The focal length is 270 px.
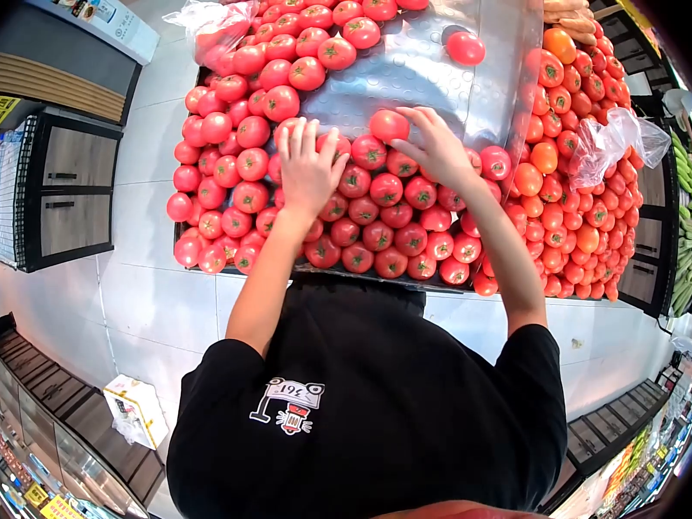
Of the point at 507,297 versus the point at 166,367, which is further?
the point at 166,367

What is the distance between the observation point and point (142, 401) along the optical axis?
1.363 m

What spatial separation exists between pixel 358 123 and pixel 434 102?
0.156 metres

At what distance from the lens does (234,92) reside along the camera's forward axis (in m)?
0.423

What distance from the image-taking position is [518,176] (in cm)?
42.5

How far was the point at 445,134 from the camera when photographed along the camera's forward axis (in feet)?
1.234

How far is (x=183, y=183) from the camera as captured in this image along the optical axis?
504mm

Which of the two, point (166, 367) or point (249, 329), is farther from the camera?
point (166, 367)

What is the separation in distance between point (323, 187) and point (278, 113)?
0.166m

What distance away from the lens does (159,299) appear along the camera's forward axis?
1511mm

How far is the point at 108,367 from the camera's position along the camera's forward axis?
151.0 cm

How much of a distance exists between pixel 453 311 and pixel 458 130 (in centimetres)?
135.7

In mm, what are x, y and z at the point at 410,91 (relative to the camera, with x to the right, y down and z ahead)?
(126, -315, 416)

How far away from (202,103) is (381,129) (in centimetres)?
38.1

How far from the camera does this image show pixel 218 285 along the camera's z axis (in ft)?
4.779

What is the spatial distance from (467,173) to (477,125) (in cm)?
17.5

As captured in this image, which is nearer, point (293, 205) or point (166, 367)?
point (293, 205)

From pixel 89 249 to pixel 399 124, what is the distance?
6.429ft

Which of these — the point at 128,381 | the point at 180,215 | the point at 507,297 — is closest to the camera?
the point at 507,297

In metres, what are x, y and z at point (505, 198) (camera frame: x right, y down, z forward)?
(0.332, -0.129, 0.472)

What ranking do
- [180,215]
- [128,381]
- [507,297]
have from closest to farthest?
1. [507,297]
2. [180,215]
3. [128,381]

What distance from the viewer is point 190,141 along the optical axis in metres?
0.483

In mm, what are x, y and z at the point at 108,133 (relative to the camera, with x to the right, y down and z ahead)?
(-1608, -912, 1118)
